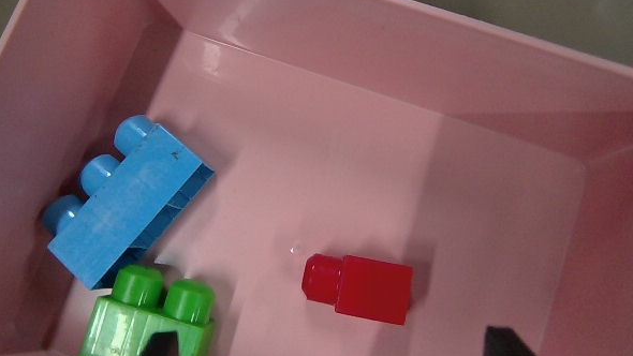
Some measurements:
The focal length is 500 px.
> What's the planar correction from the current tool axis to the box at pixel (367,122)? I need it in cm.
Right: 3.6cm, up: 6.8cm
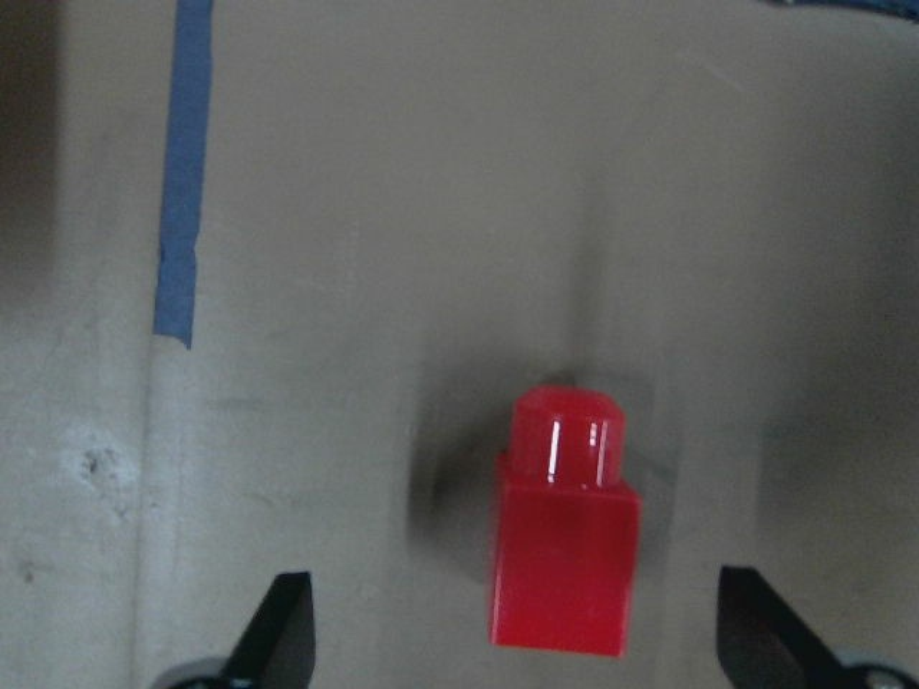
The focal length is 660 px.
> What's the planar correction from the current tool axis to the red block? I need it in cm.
Right: 1.1cm, up: 2.4cm
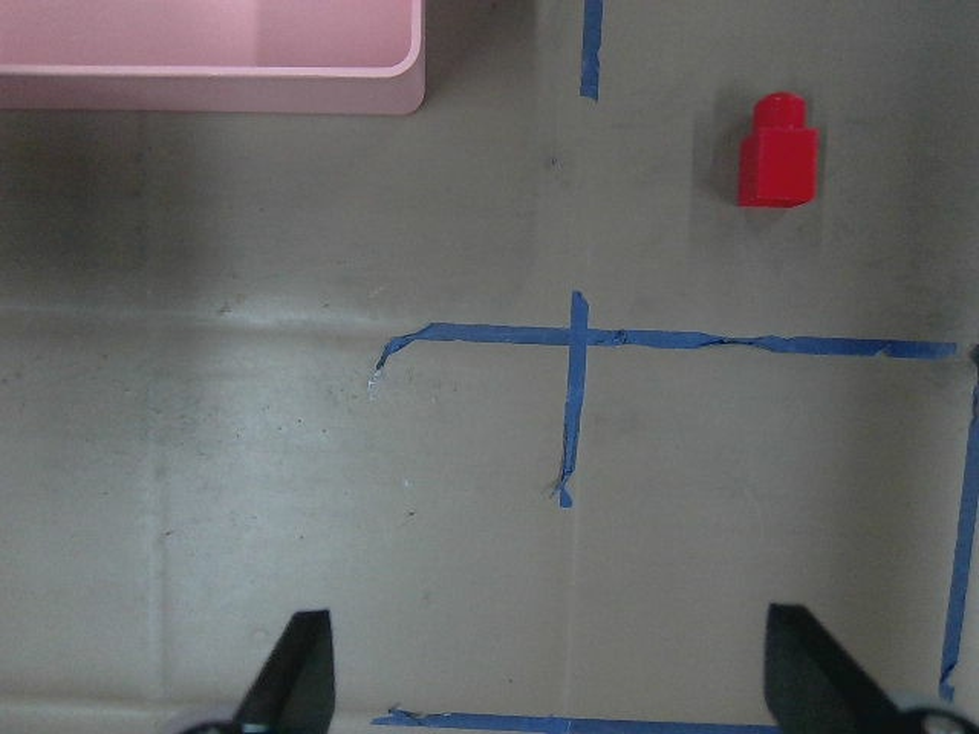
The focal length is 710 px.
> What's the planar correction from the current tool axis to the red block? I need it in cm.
Right: 13.9cm, up: 15.1cm
